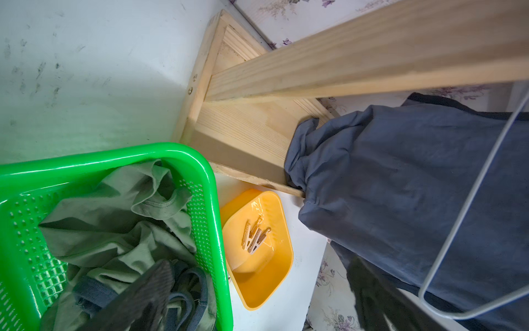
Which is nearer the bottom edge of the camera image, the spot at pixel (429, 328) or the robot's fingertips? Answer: the spot at pixel (429, 328)
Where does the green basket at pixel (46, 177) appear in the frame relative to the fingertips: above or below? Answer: above
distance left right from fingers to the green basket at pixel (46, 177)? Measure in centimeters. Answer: 19.8 to the left
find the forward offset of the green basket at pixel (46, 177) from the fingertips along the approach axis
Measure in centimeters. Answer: 8.5
